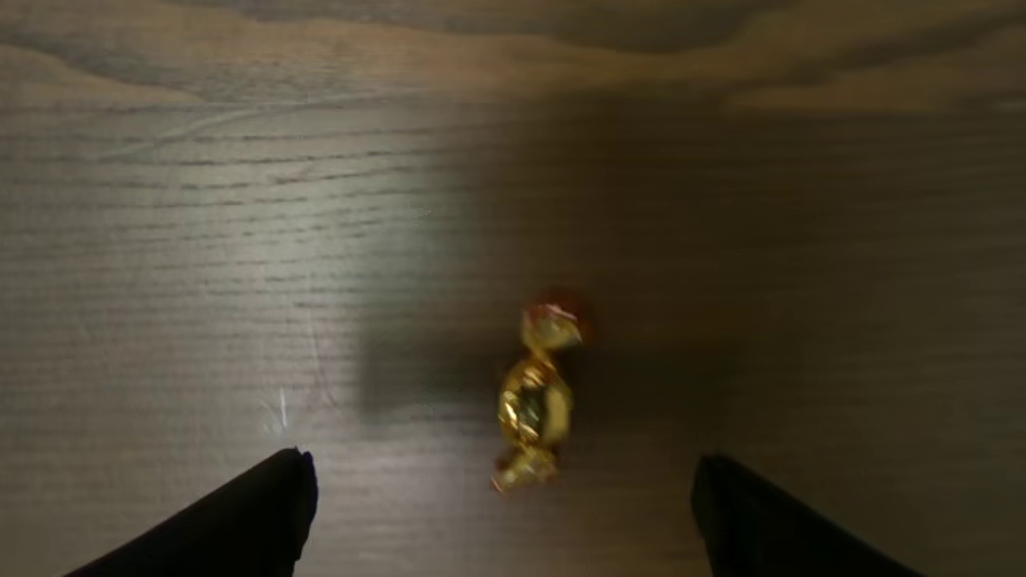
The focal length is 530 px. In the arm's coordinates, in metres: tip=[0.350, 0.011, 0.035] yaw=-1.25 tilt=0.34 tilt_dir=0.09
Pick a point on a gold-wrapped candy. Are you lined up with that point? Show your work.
Gold-wrapped candy: at (536, 395)
Going straight down, the gripper lands at: (499, 377)
Offset right in the image ≈ 0.009 m
Offset up in the image ≈ -0.003 m
Image right, in the arm's axes = (cos(yaw), sin(yaw)) = (cos(-1.25), sin(-1.25)) = (0.315, -0.949)
Image up, in the arm's axes = (-sin(yaw), cos(yaw)) = (0.949, 0.315)
Move = offset right * image right + offset up * image up = 0.009 * (0.315, -0.949) + (-0.003) * (0.949, 0.315) = (0.000, -0.009) m
Goal = tip + move = (0.350, 0.011) + (0.000, -0.009) = (0.350, 0.002) m
Length of the move = sqrt(0.000^2 + (-0.009)^2) = 0.009 m
Lined up (within 0.02 m)? 0.009 < 0.02, so yes
